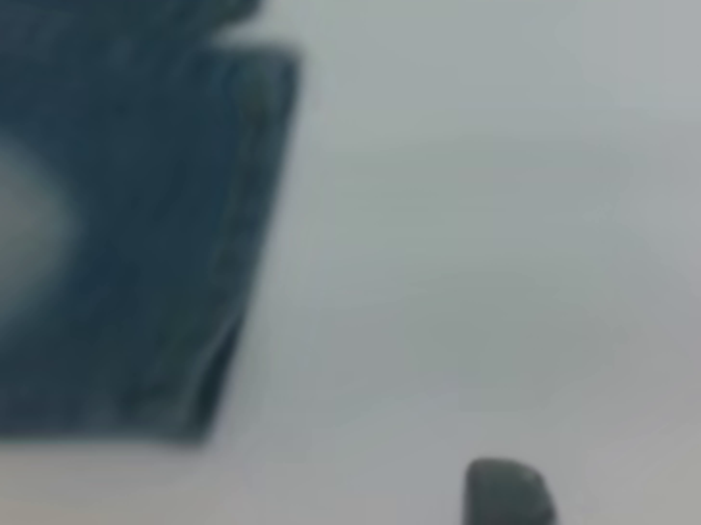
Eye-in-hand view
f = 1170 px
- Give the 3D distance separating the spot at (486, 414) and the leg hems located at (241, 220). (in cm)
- About 12.0 centimetres
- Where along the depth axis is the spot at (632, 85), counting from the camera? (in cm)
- About 45.1 centimetres
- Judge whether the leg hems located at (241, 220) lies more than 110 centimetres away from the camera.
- No
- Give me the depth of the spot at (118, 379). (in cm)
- About 43.1 centimetres
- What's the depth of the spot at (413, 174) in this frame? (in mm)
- About 449 millimetres
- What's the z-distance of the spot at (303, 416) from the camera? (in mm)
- About 417 millimetres
